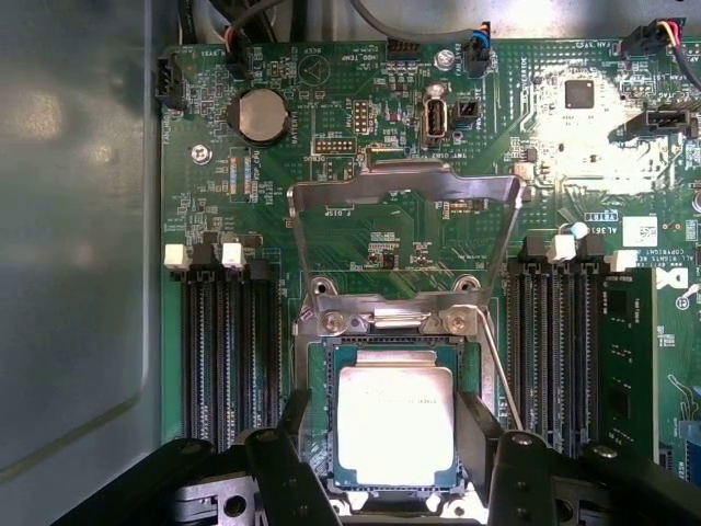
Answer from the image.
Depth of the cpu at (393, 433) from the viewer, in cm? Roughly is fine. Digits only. 16
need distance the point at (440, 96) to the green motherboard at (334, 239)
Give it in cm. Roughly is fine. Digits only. 7
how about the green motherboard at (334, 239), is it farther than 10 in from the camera Nope
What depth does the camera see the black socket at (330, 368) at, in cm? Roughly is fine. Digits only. 16
